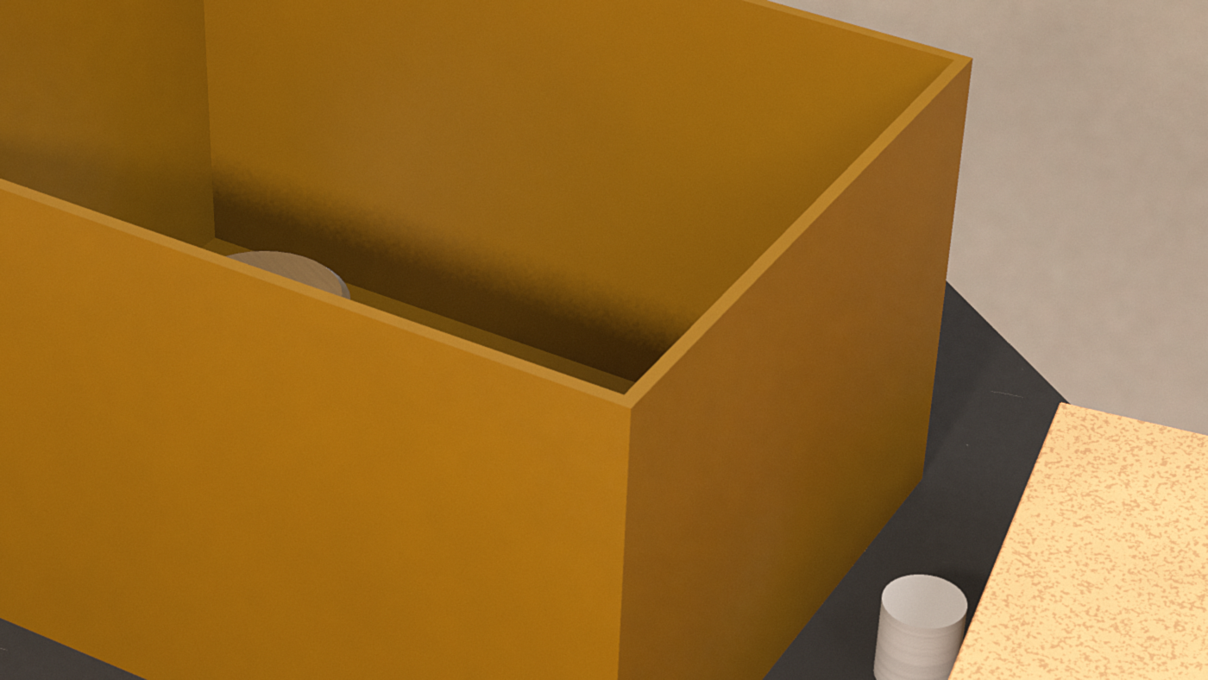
the cylinder at (919, 629) camera depth = 117.9 cm.
the spot at pixel (1018, 343) range from camera = 306.8 cm.
range the cylinder at (919, 629) to the spot at pixel (633, 185) = 26.5 cm.
the spot at pixel (503, 346) z-depth = 140.2 cm.
larger camera distance the spot at pixel (633, 185) or the spot at pixel (344, 325) = The spot at pixel (633, 185).
measured depth of the spot at pixel (248, 553) = 112.3 cm.
